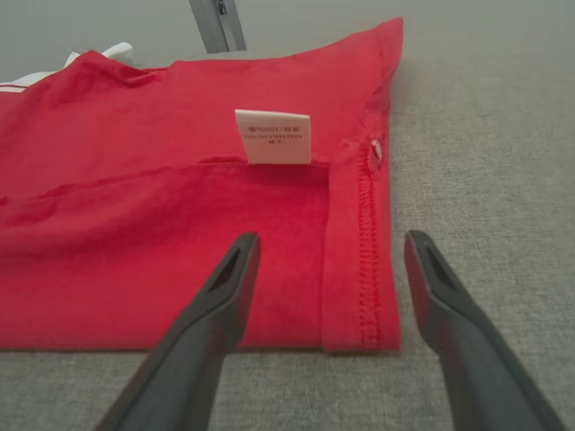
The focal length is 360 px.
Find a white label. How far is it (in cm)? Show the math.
Position in the image: (274, 136)
Edge pixels: (241, 136), (310, 136)
Span in pixels = 310 - 241 = 69 px
True span ≈ 2.5 cm
Depth = focal length × true span / span in pixels = 360 × 2.5 / 69 = 13.0 cm
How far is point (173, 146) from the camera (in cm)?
19.7
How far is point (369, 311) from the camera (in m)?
0.101
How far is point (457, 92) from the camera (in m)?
0.220
